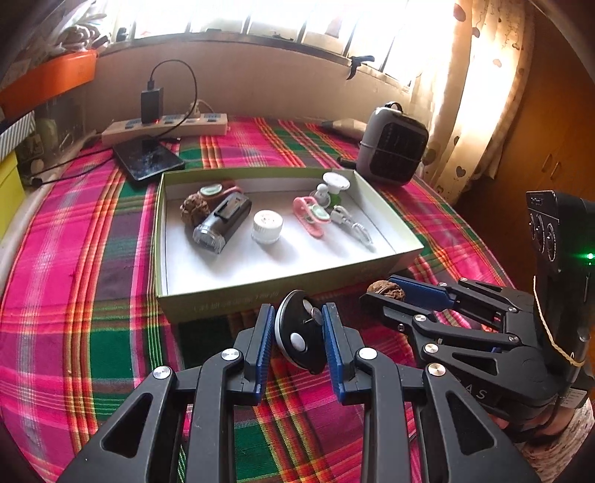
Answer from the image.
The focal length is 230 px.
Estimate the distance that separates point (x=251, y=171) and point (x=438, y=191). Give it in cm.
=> 96.3
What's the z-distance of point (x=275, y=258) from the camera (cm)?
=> 20.5
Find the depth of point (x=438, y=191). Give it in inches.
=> 34.6
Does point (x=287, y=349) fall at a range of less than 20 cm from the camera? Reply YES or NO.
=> YES.
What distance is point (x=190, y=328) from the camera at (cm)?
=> 14.2
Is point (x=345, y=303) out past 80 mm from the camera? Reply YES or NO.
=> YES.
